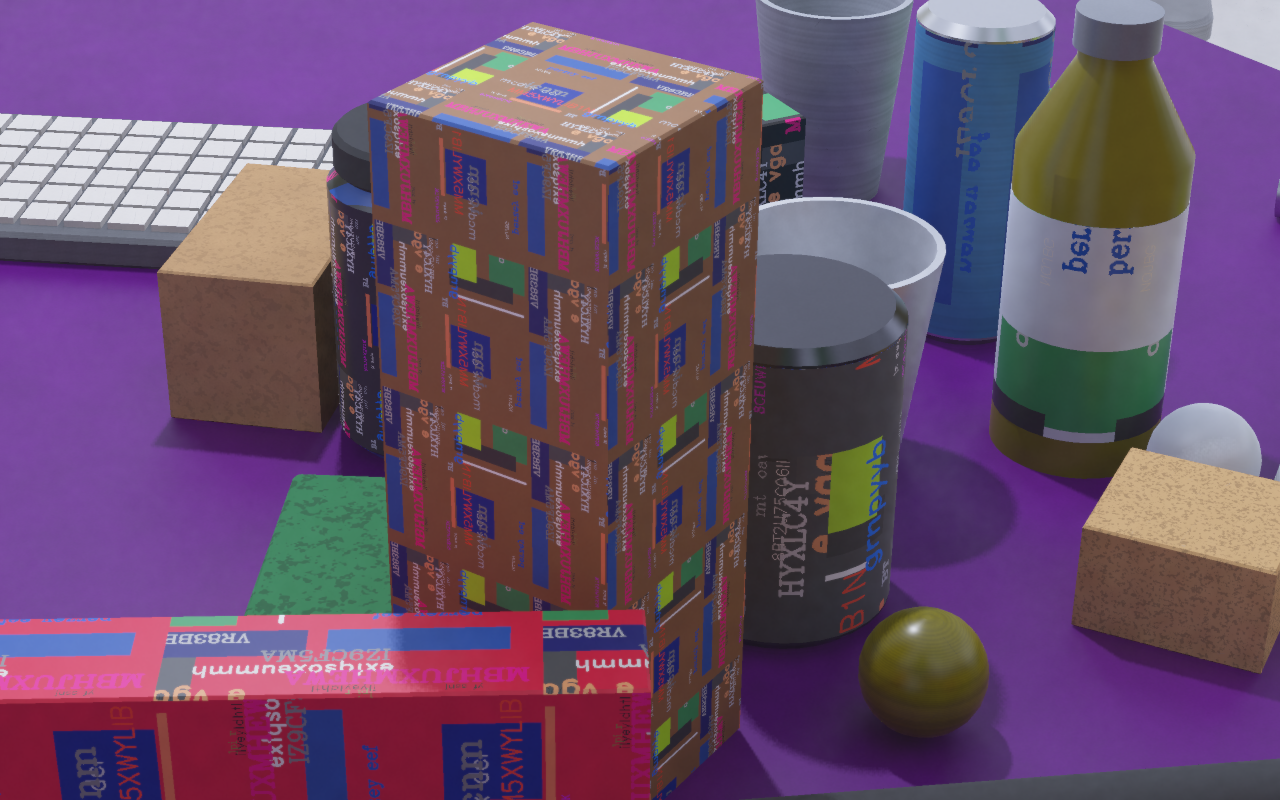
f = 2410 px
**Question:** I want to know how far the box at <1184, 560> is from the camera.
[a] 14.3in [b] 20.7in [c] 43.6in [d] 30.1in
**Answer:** [d]

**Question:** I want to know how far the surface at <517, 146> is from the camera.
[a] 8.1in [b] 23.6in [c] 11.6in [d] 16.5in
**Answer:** [b]

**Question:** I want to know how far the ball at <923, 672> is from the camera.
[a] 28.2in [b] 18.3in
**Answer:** [a]

